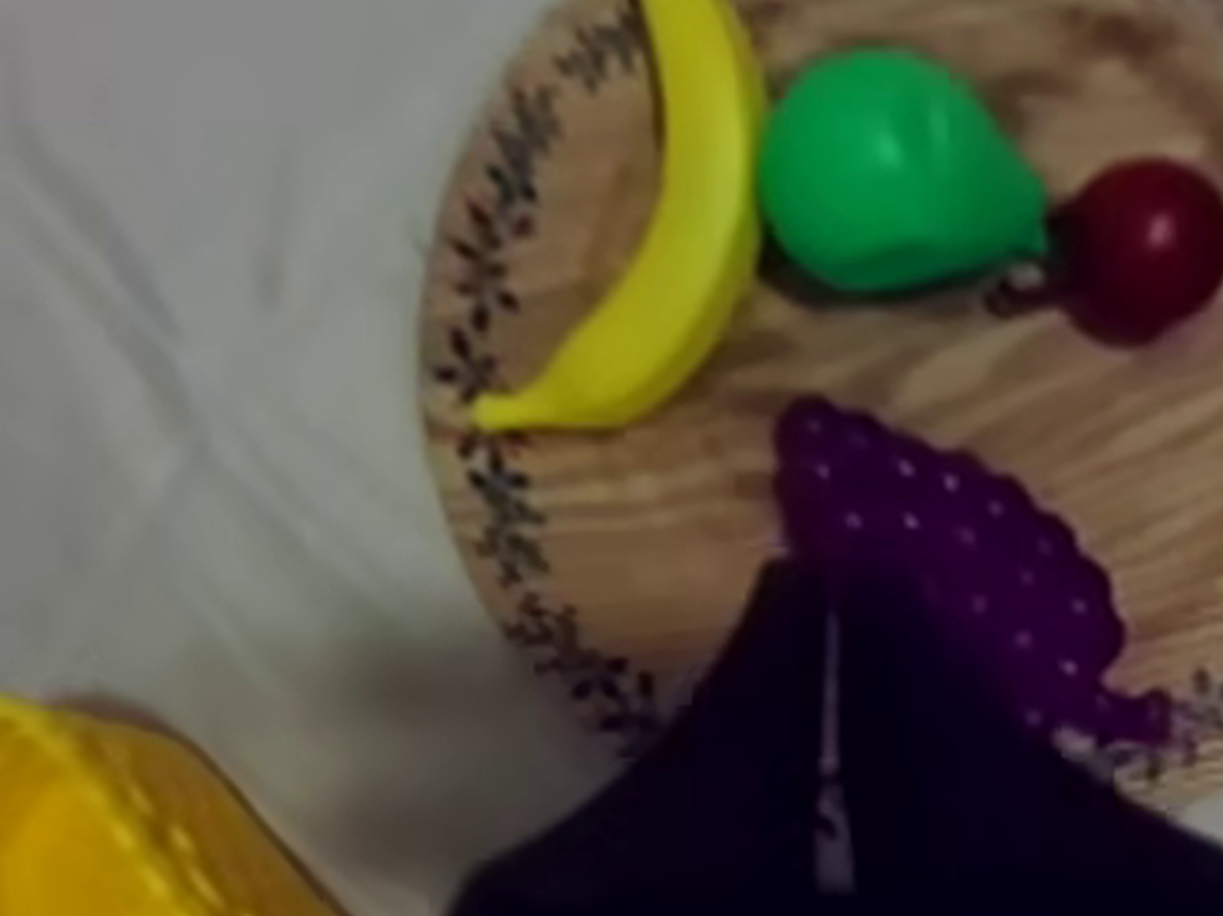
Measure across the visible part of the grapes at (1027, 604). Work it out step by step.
Physical size ≈ 14.0 cm
Opposite edges: (779, 423), (1178, 715)
Size in pixels = √((1178 − 779)² + (715 − 423)²) = 494 px
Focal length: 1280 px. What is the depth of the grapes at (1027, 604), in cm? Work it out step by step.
Depth = focal length × physical size / size in pixels = 1280 × 14.0 / 494 = 36.3 cm
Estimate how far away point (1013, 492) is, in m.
0.341
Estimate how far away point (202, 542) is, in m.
0.402
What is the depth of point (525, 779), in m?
0.382
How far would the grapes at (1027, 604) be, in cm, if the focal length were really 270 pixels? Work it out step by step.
Depth = focal length × physical size / size in pixels = 270 × 14.0 / 494 = 7.7 cm
